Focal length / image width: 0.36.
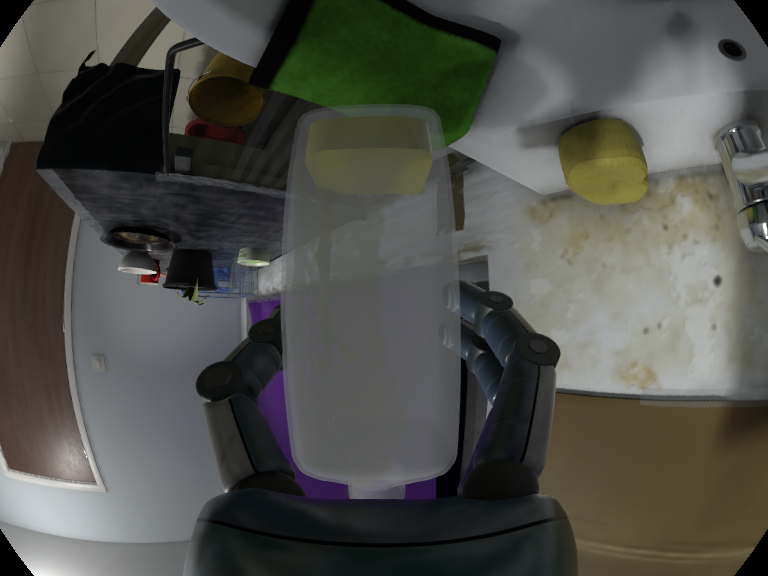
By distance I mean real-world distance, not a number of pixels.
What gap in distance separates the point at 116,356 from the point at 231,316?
0.737 metres

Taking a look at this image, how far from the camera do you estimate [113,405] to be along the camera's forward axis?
841 millimetres

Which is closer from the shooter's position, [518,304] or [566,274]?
[566,274]

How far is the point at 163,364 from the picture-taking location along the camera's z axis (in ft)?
3.555

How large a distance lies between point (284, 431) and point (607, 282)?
1014 mm

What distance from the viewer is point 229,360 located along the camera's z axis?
0.262 ft

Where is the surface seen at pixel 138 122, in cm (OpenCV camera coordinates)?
(-36.1, -24.3, 23.1)

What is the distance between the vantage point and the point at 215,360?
4.215 ft

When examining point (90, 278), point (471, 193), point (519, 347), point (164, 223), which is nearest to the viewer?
point (519, 347)

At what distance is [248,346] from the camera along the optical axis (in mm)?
86

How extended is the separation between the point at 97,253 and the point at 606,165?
1804 mm

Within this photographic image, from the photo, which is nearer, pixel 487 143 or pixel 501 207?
pixel 487 143

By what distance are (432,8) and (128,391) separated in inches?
69.48

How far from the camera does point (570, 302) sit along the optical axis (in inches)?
8.96

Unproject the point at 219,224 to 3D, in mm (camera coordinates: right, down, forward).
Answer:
(-361, -140, 515)

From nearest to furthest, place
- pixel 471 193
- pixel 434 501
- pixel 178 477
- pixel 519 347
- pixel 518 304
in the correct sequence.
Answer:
pixel 434 501 → pixel 519 347 → pixel 518 304 → pixel 471 193 → pixel 178 477

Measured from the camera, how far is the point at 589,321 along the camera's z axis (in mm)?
211

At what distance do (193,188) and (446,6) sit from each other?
406 mm

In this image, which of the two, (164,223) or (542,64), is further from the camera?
(164,223)

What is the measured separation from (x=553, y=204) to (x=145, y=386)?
1744mm

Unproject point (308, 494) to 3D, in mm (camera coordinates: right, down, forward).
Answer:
(-255, 698, 715)

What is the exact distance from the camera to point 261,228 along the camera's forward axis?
1.873 ft

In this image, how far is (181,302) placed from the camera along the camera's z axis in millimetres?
1187
